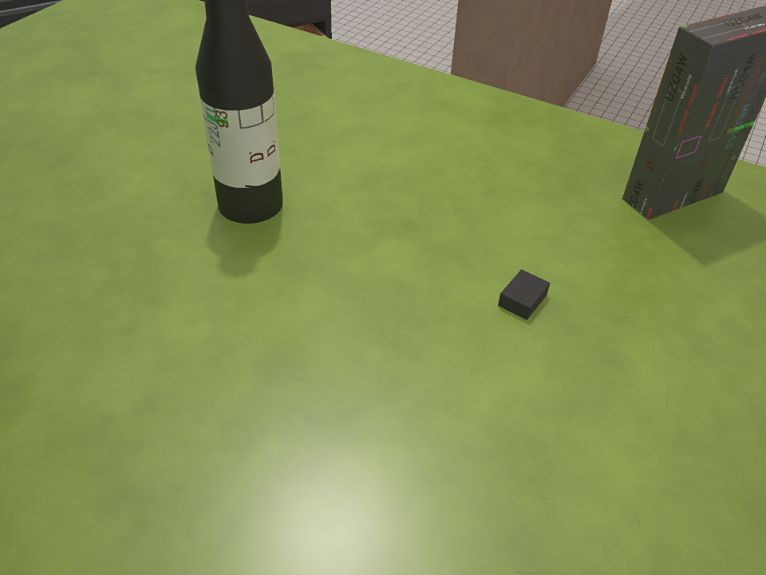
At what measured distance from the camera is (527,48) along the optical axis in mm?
1478

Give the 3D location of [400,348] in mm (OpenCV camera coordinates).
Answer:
(13, 47, 546)

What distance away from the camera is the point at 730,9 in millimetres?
2522

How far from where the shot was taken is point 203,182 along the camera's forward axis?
68.8 cm

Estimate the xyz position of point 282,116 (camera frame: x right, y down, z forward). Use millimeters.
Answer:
(-109, -186, 777)

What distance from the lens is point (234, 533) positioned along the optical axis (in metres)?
0.437

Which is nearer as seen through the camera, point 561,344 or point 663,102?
point 561,344

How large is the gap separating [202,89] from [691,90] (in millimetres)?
391

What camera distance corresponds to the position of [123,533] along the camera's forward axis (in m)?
0.435

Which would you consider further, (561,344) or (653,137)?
(653,137)

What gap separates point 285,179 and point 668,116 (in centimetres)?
35.1

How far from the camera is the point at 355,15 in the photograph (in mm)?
2391

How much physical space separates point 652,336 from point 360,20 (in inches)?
80.48

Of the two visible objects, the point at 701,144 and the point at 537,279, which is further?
the point at 701,144

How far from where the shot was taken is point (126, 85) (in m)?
0.813

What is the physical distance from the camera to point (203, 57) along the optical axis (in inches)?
21.63

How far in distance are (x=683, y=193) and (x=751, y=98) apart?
98mm

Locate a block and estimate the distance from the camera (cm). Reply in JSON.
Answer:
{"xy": [523, 294], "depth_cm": 57.2}
